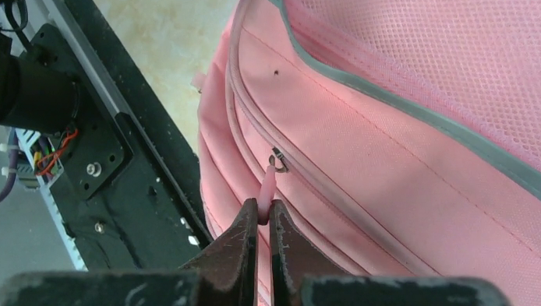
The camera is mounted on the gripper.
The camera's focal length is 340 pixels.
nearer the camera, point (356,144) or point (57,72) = Point (356,144).
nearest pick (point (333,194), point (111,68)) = Point (333,194).
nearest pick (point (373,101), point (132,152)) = Point (373,101).
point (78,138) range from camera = 13.0 inches.
